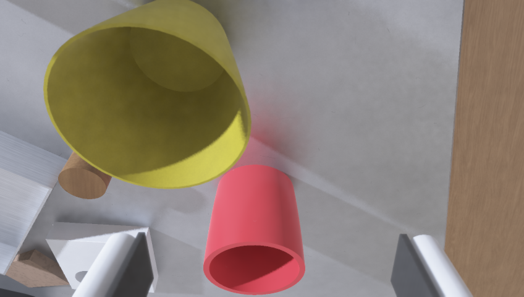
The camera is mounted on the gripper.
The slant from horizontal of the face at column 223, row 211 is 88°.
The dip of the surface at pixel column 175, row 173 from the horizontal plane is 80°.
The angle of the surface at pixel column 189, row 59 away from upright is 90°.
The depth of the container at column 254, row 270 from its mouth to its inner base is 7.4 cm.
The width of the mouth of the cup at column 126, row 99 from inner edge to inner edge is 9.3 cm.
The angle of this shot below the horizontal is 49°.
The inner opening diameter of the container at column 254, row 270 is 6.7 cm.
